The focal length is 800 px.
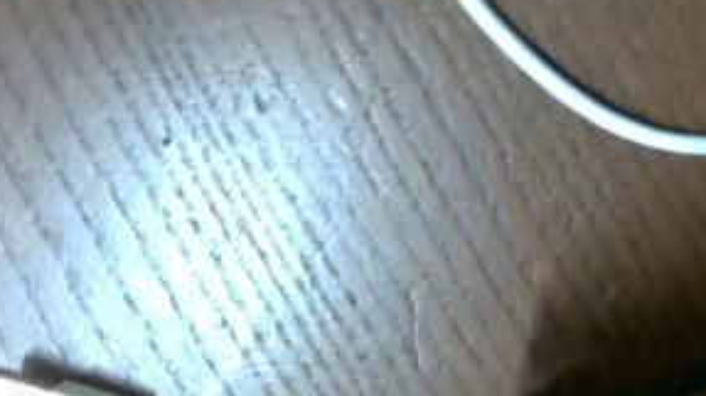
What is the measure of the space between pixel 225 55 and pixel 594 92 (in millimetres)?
60

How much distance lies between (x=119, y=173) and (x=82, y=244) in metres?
0.015

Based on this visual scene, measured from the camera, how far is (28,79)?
0.148 m

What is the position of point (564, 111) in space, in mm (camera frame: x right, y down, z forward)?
(32, -13, 119)

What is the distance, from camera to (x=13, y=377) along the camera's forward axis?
15.8 centimetres

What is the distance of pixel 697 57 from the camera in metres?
0.111

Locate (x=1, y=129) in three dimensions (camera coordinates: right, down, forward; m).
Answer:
(-0.060, -0.012, 0.151)

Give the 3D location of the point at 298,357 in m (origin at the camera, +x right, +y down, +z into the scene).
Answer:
(-0.009, 0.027, 0.139)

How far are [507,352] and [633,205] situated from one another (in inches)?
1.23

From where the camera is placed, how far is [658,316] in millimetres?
118

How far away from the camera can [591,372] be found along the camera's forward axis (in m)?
0.123

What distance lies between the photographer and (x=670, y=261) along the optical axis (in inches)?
4.58

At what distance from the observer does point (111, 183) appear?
146mm

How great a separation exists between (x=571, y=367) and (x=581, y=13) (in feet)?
0.182

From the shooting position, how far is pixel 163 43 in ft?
0.455

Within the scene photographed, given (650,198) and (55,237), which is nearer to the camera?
(650,198)

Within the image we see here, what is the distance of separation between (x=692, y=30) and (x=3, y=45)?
0.114m

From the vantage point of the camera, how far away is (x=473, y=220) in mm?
126

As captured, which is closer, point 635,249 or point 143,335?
point 635,249

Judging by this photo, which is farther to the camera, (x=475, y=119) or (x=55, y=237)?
(x=55, y=237)

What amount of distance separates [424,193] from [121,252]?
5.5 cm
